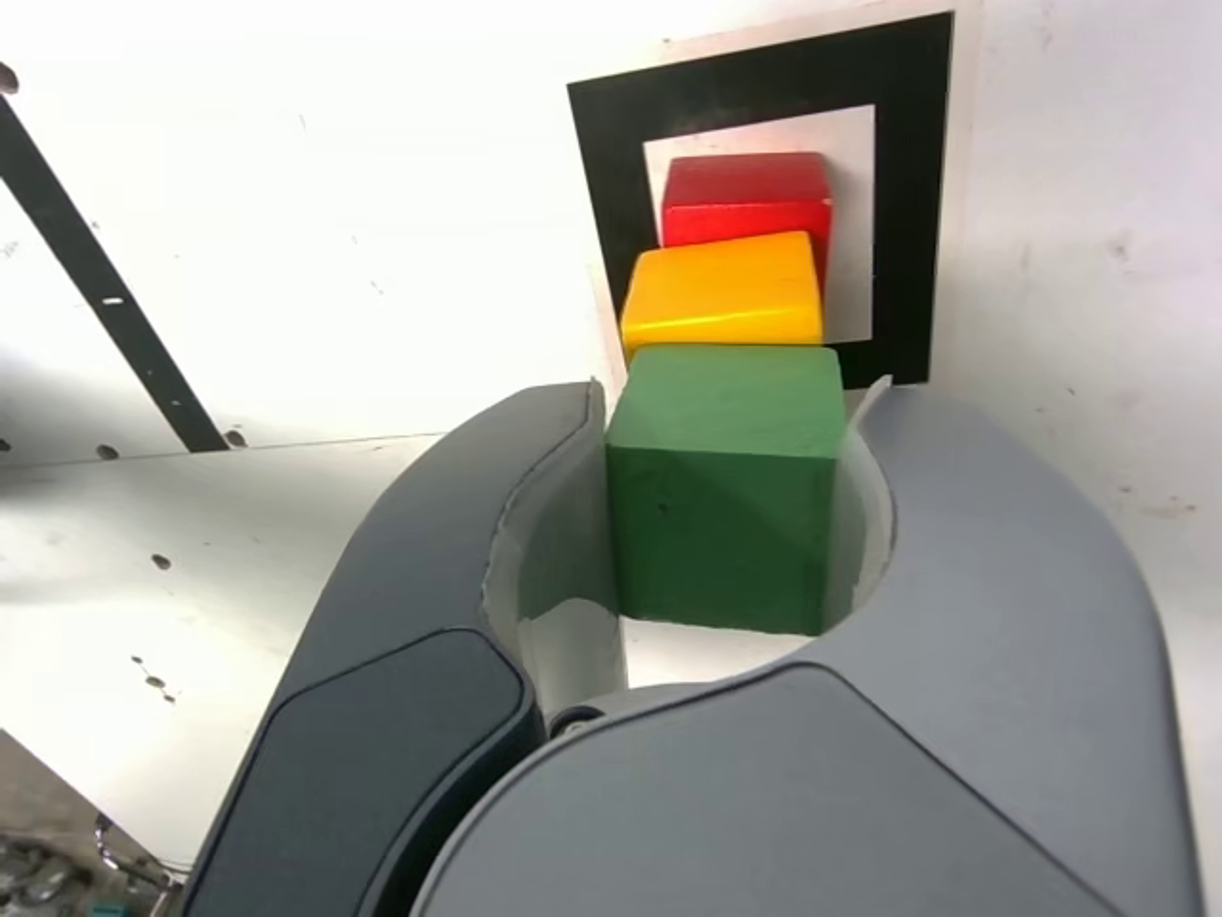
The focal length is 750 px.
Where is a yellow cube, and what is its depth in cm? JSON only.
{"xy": [726, 291], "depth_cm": 15.8}
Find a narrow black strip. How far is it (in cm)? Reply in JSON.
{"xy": [96, 287], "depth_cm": 26.2}
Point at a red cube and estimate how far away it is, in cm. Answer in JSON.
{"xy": [749, 197], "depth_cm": 18.0}
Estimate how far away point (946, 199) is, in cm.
20.5
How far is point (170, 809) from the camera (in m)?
0.541
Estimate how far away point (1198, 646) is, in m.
0.296
